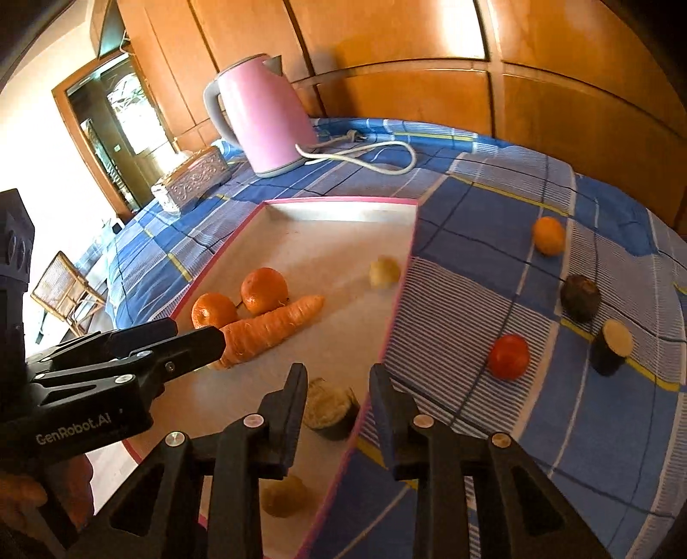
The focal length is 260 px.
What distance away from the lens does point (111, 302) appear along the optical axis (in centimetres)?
37.7

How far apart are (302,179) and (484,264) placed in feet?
1.028

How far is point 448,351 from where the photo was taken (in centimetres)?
16.8

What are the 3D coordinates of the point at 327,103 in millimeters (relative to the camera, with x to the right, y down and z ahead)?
(-23, -445, 479)

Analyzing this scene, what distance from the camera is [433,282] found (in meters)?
0.208

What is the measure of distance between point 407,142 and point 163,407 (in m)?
0.543

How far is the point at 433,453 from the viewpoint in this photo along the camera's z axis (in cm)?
6.2

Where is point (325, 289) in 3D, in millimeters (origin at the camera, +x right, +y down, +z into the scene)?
(-10, -10, 227)

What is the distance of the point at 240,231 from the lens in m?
0.279

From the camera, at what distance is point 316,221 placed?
11.61 inches

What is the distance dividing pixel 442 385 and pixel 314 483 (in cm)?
10.1

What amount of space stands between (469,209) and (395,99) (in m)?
0.309

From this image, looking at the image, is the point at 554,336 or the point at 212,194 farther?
the point at 212,194

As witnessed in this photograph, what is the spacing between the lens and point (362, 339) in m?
0.187

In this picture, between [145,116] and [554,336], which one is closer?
[554,336]

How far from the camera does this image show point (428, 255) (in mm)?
229

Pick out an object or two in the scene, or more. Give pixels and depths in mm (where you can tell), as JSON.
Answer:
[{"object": "cut dark fruit", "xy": [329, 409], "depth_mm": 136}, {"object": "pink-rimmed tray", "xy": [384, 327]}, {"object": "red tomato", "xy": [510, 356], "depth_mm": 135}, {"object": "yellowish fruit", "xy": [284, 495], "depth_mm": 113}, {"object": "dark round fruit", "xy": [580, 298]}, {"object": "carrot", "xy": [271, 329], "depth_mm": 185}]

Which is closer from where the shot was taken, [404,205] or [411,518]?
[411,518]
